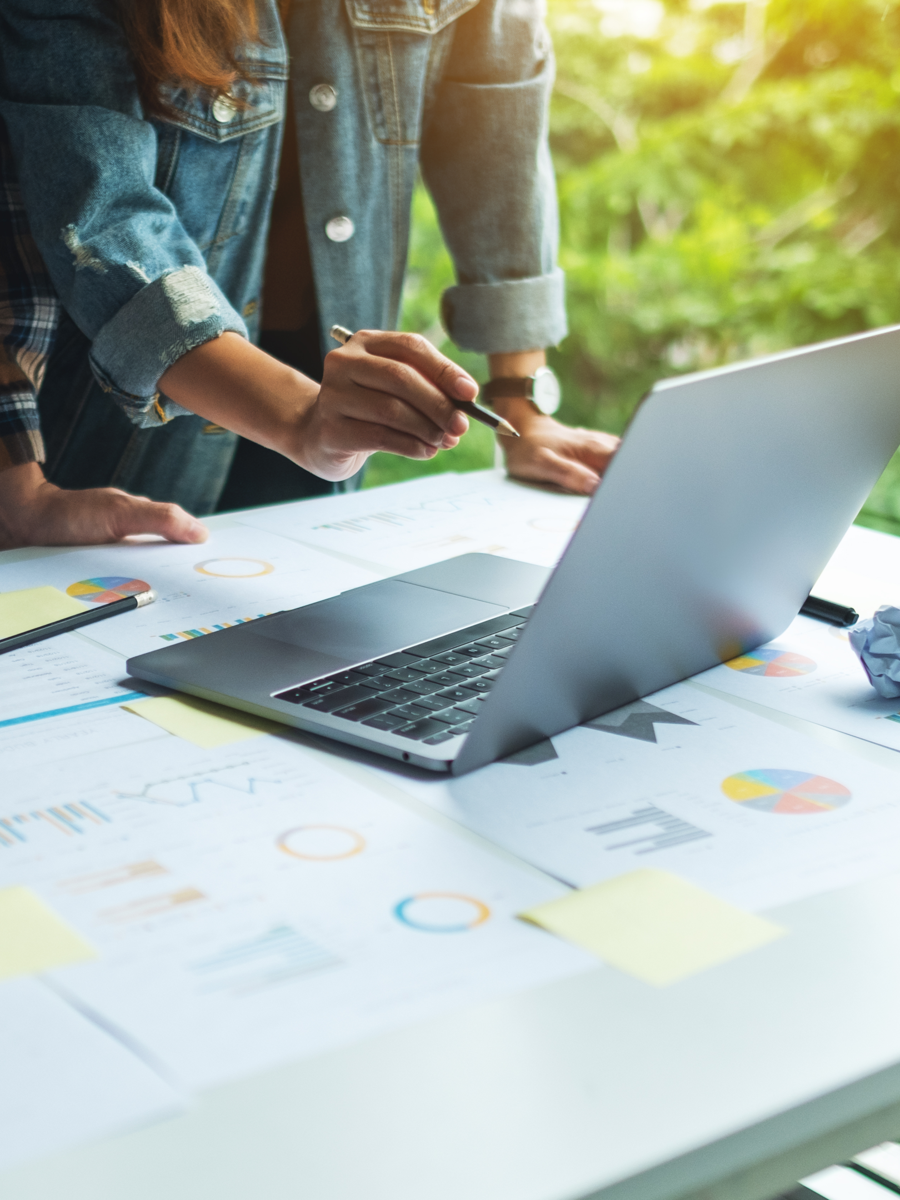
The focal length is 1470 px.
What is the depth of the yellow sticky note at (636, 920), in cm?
60.2
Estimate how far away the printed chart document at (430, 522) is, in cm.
125.8
